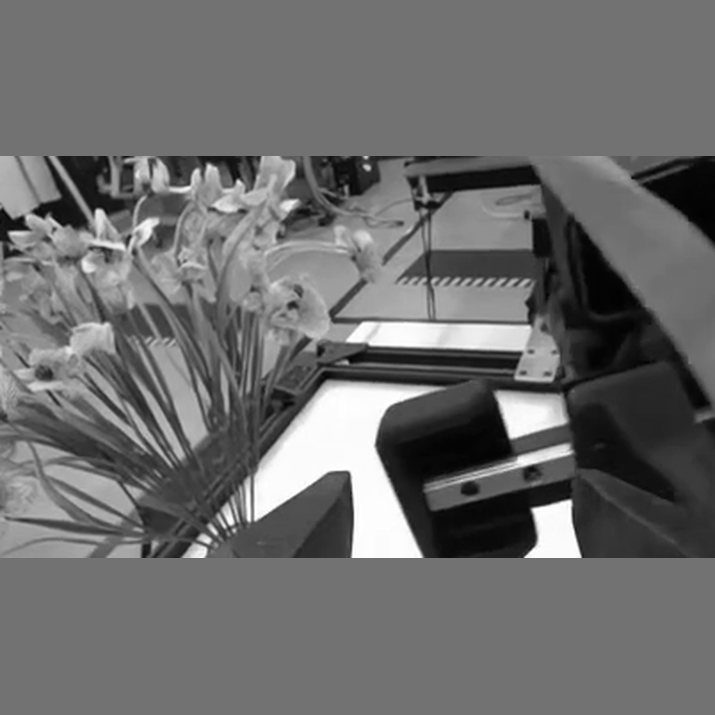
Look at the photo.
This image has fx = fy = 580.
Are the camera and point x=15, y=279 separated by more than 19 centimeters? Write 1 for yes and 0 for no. 1
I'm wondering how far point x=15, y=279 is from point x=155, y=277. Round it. 12 centimeters
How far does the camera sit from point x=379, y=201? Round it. 469 centimeters
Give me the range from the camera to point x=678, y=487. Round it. 13 centimeters
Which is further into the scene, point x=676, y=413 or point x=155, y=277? Point x=155, y=277
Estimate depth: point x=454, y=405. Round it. 17 centimeters
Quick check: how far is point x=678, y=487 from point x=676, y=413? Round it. 2 centimeters
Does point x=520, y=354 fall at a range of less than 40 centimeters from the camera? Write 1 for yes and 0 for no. 0
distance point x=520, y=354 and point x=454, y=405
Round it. 65 centimeters
